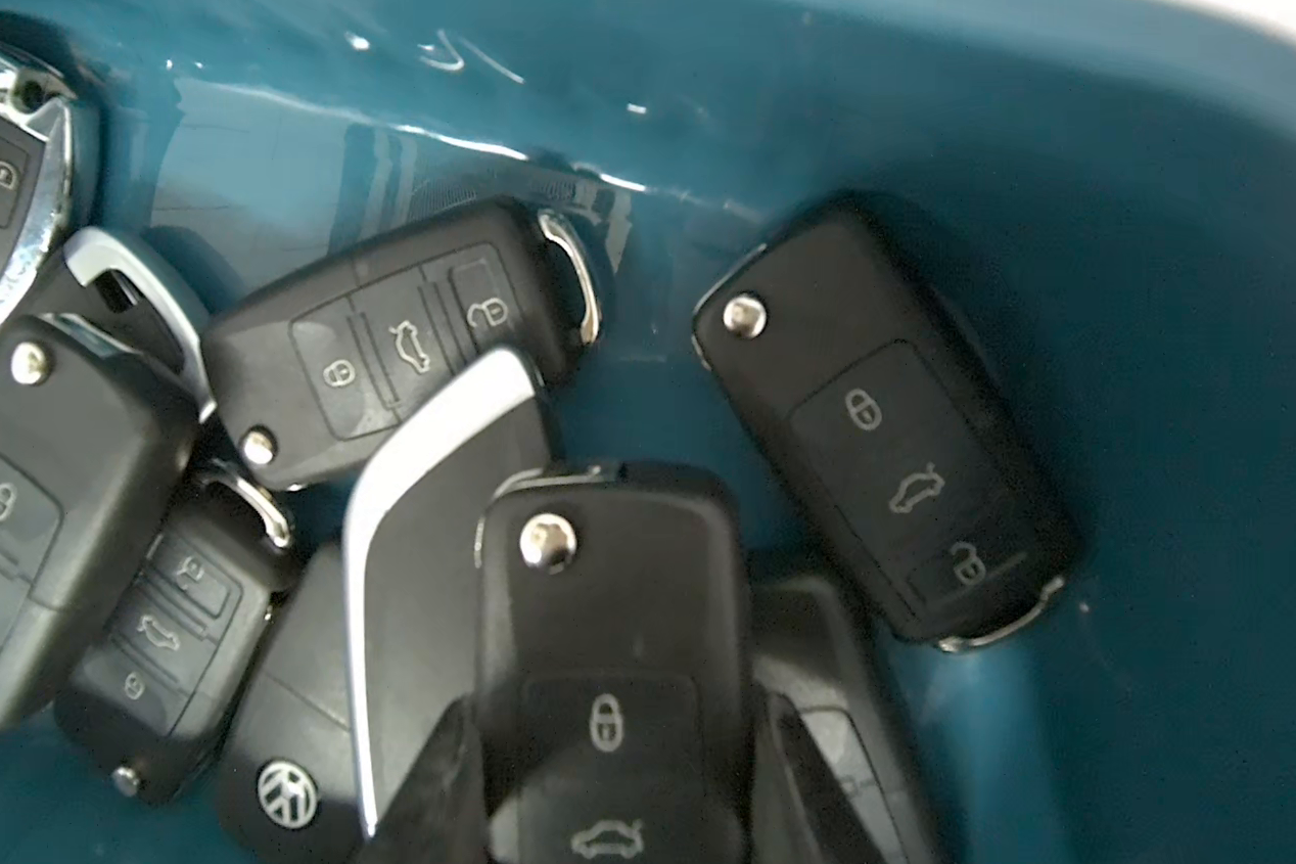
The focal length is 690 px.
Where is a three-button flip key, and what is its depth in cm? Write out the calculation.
Position in the image: (611, 697)
Opposite edges: (477, 711), (748, 711)
Size in the image = 748 - 477 = 271 px
Actual size ~ 3.1 cm
Distance = focal length * actual size / size in the image = 690 * 3.1 / 271 = 7.9 cm
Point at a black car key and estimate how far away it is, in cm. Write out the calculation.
Position in the image: (849, 374)
Opposite edges: (762, 248), (1020, 626)
Size in the image = sqrt((1020 - 762)**2 + (626 - 248)**2) = 458 px
Actual size ~ 6.6 cm
Distance = focal length * actual size / size in the image = 690 * 6.6 / 458 = 9.9 cm
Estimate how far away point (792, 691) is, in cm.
10.6
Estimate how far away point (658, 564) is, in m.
0.081
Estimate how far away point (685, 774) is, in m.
0.076
